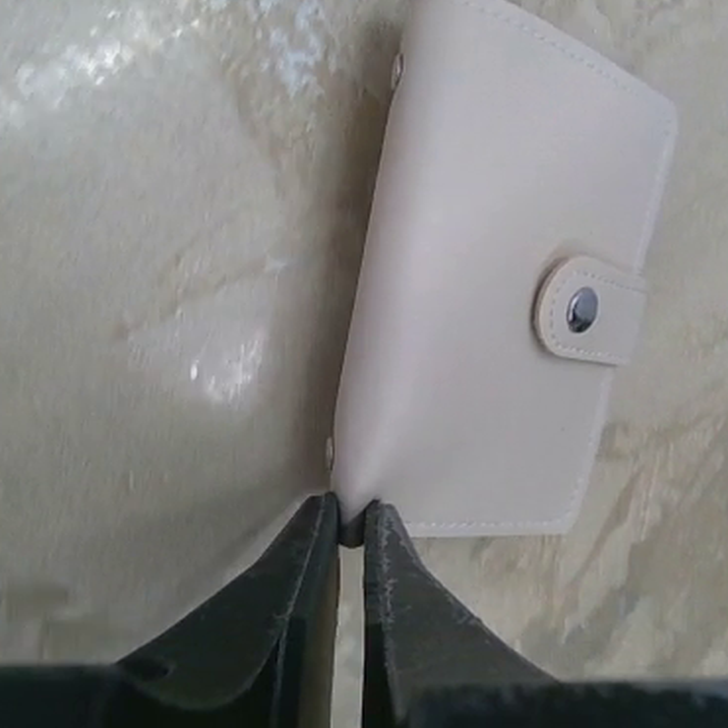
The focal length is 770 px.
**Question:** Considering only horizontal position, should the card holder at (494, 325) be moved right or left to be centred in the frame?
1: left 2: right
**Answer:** 1

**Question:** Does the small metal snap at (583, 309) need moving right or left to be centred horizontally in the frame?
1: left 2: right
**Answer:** 1

